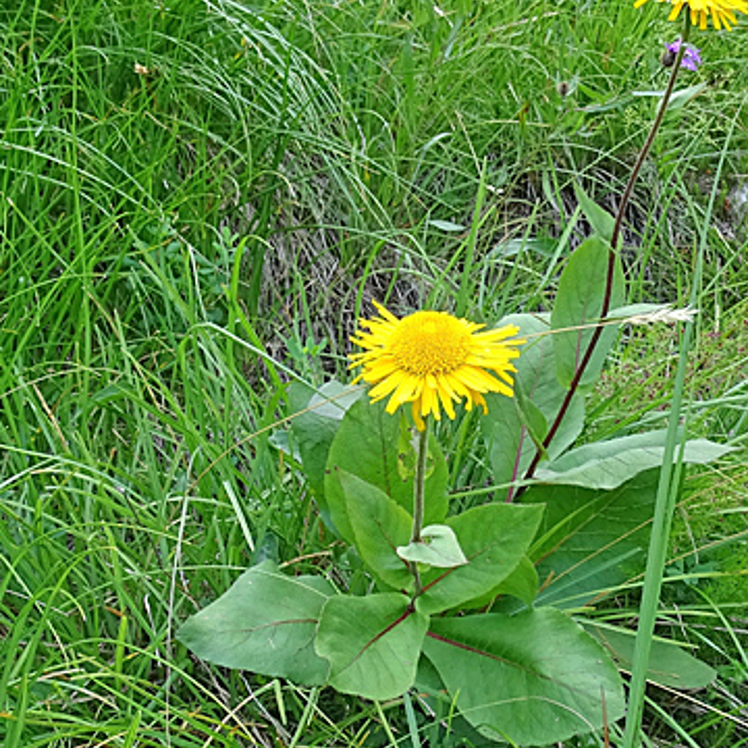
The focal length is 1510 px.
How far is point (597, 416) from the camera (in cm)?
75.5
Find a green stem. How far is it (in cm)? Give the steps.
Position in the image: (611, 256)
Edges: (512, 497), (686, 11)
Apparent size = sqrt((686 - 512)^2 + (497 - 11)^2) = 516 px
Actual size: about 22.9 cm
Depth = focal length * actual size / apparent size = 1510 * 22.9 / 516 = 67.0 cm
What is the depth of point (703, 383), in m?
0.785
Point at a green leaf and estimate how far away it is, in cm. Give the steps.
Position in the image: (622, 460)
Edges: (535, 474), (734, 447)
Apparent size = sqrt((734 - 535)^2 + (474 - 447)^2) = 201 px
Actual size: about 8.9 cm
Depth = focal length * actual size / apparent size = 1510 * 8.9 / 201 = 66.9 cm
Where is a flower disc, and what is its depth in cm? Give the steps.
Position in the image: (435, 362)
Edges: (352, 358), (514, 368)
Apparent size = sqrt((514 - 352)^2 + (368 - 358)^2) = 162 px
Actual size: about 6.0 cm
Depth = focal length * actual size / apparent size = 1510 * 6.0 / 162 = 55.9 cm
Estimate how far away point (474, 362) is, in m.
0.565
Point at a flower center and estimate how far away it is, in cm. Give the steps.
Position in the image: (429, 343)
Edges: (387, 345), (470, 341)
Apparent size = sqrt((470 - 387)^2 + (345 - 341)^2) = 83 px
Actual size: about 3.1 cm
Depth = focal length * actual size / apparent size = 1510 * 3.1 / 83 = 56.4 cm
